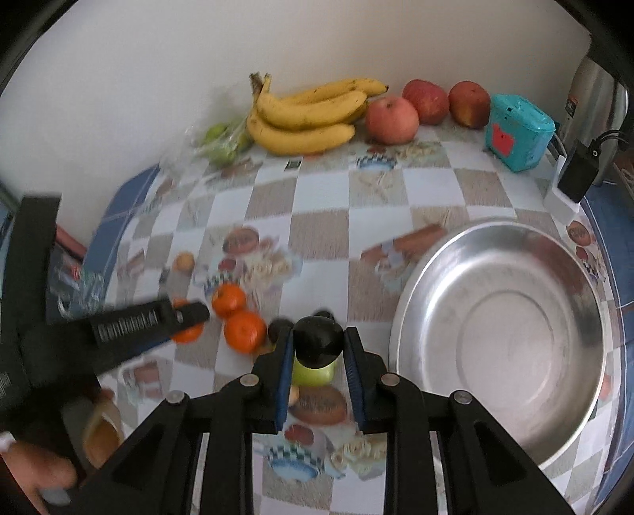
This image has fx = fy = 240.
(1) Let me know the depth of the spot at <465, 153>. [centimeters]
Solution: 25.7
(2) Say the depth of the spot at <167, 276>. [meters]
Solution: 0.304
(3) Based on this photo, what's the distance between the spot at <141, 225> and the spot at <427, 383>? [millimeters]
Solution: 507
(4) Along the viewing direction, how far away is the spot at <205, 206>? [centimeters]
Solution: 33.7
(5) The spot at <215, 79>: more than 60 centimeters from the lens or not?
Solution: no
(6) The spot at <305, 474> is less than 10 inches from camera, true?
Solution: yes
